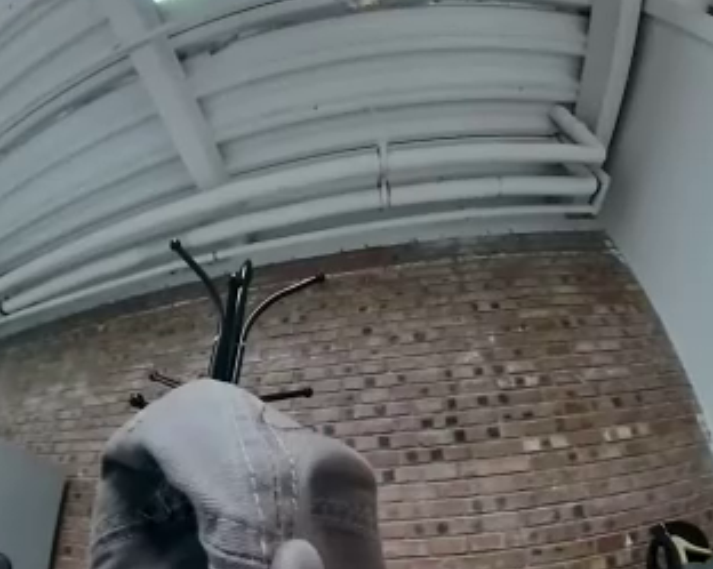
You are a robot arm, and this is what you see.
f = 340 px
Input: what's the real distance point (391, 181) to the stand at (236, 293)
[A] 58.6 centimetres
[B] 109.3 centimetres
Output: B
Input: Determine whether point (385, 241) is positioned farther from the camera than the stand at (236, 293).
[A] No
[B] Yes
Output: B
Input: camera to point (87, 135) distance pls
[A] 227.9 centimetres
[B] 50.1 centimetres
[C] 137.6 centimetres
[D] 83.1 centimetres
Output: C
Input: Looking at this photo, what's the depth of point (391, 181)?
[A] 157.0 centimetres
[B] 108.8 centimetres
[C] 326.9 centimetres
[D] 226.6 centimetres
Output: A
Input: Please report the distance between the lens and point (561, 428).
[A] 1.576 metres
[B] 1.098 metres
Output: B
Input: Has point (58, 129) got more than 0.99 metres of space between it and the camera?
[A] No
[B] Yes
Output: B
